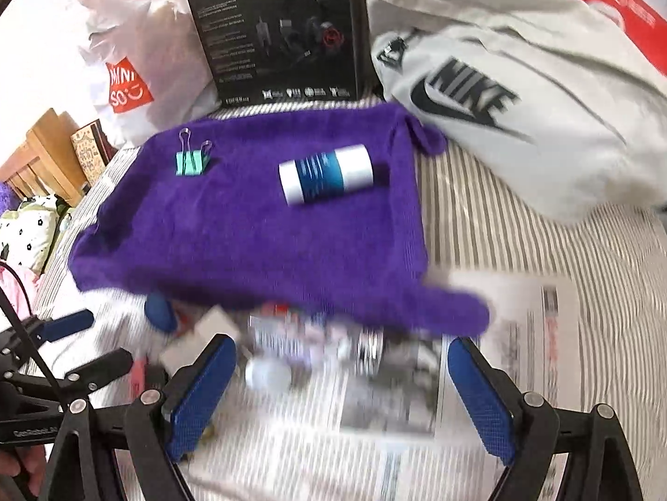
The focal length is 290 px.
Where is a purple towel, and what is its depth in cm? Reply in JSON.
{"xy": [252, 223], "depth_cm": 24.1}
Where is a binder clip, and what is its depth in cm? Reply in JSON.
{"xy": [192, 162], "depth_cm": 28.0}
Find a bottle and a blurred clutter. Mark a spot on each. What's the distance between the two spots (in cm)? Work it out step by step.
Bottle: pixel (326, 173), depth ≈ 22.2 cm
Blurred clutter: pixel (290, 344), depth ≈ 16.0 cm
Offset across the image ≈ 12.0 cm
Depth offset = 22.2 - 16.0 = 6.2 cm
Distance = √(offset across the image² + depth offset²) = √(12.0² + 6.2²) = 13.5 cm
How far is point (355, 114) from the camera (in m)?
0.269
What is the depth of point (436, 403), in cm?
15.8
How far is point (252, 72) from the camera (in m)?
0.318
